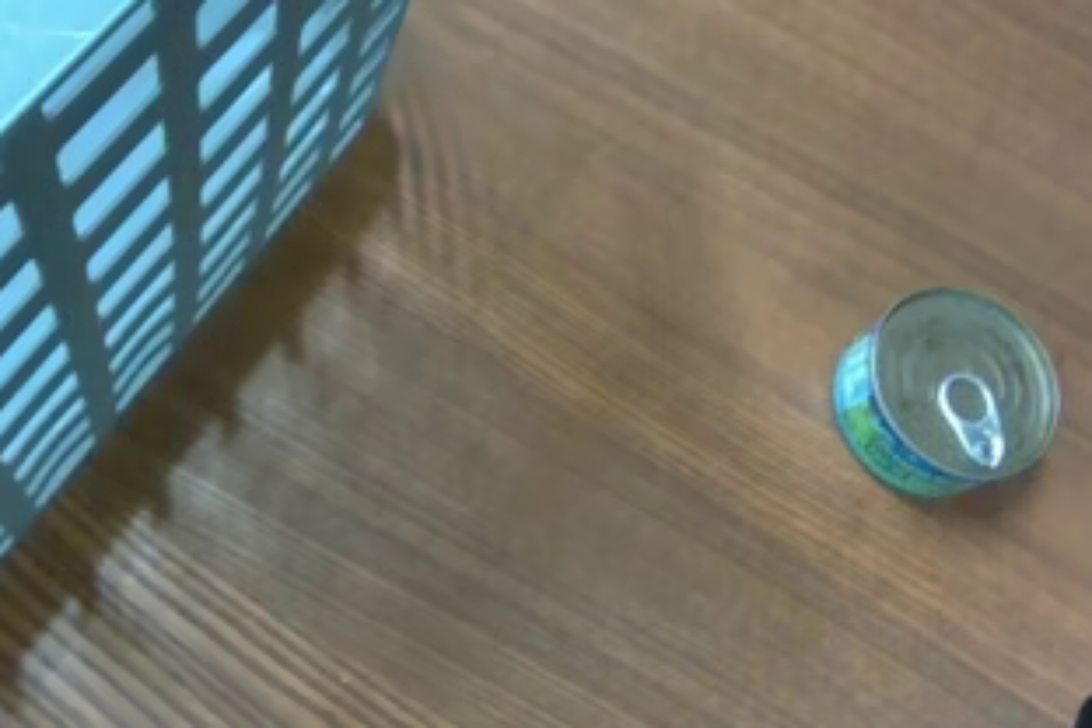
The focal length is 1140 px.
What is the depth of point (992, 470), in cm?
40.7
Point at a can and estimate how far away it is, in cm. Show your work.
Position in the image: (950, 390)
Edge pixels: (874, 475), (1025, 324)
Span in pixels = sqrt((1025 - 874)**2 + (475 - 324)**2) = 214 px
Real span ~ 8.2 cm
Depth = focal length * real span / span in pixels = 1140 * 8.2 / 214 = 43.7 cm
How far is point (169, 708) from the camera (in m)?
0.36
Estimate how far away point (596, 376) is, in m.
0.43
